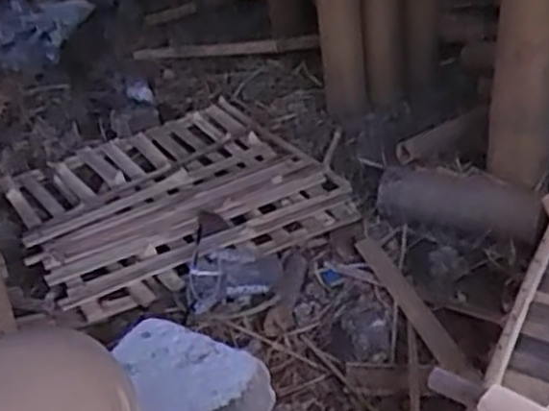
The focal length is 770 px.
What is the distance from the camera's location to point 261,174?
54.11 inches

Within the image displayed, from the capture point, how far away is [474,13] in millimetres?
1543

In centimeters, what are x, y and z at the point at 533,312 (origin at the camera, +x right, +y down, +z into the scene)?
(29.4, 12.2, 88.2)

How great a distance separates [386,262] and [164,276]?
13.38 inches

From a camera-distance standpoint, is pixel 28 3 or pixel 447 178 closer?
pixel 447 178

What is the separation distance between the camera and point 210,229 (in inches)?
48.21

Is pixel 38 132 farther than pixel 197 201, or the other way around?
pixel 38 132

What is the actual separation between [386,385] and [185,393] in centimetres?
29.3

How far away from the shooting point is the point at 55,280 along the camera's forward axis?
3.757 feet

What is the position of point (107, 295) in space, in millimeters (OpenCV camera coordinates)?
(-245, 132, 1117)

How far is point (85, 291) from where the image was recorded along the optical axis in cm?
113.3

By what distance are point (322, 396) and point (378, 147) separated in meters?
0.596

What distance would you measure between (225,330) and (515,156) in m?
0.530

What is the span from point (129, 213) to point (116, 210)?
23 millimetres

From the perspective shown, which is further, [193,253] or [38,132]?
[38,132]

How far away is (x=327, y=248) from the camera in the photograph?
124.1 centimetres

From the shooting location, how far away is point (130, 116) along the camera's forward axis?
1530 mm

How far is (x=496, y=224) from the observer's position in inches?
47.90

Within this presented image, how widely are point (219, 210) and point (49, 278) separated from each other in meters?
0.301

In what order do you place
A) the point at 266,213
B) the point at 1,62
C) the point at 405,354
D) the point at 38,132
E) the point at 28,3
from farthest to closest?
1. the point at 28,3
2. the point at 1,62
3. the point at 38,132
4. the point at 266,213
5. the point at 405,354

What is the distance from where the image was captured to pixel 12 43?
1.735 m

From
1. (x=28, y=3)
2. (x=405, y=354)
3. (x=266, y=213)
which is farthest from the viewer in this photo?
(x=28, y=3)

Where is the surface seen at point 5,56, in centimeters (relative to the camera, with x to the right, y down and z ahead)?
(-60.8, -33.8, 171.2)
